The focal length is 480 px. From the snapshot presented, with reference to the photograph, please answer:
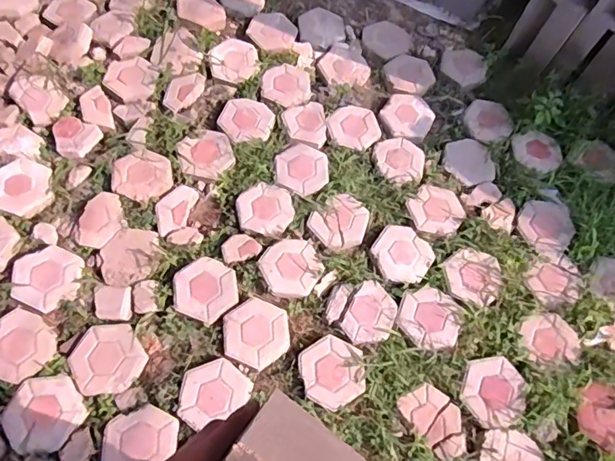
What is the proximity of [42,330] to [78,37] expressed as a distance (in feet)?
3.872

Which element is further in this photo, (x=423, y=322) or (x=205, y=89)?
(x=205, y=89)

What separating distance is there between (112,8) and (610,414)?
2357mm

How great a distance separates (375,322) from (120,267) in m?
0.840

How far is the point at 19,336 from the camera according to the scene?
1.413 m

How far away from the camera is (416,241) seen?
1610 mm

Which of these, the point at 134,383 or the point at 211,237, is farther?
the point at 211,237

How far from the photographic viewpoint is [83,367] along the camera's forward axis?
4.635 feet

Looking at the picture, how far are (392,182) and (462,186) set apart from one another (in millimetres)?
254

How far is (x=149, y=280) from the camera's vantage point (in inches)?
60.47

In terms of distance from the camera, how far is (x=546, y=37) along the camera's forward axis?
5.784 ft

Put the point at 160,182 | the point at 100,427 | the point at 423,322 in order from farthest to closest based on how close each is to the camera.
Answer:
the point at 160,182 > the point at 423,322 > the point at 100,427

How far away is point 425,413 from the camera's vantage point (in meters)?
1.407

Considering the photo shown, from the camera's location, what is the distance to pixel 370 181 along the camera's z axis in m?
1.747

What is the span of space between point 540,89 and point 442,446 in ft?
4.202

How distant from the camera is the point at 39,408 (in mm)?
1349

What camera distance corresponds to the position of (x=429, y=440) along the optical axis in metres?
1.377

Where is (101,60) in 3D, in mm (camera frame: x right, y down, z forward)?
(-807, -665, 1873)

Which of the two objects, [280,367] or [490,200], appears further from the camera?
[490,200]

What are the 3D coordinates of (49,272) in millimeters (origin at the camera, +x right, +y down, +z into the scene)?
(-820, 133, 1519)

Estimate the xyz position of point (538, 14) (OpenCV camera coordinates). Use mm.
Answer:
(843, -788, 1744)

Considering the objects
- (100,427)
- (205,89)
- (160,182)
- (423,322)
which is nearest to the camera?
(100,427)

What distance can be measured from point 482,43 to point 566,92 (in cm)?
46.3
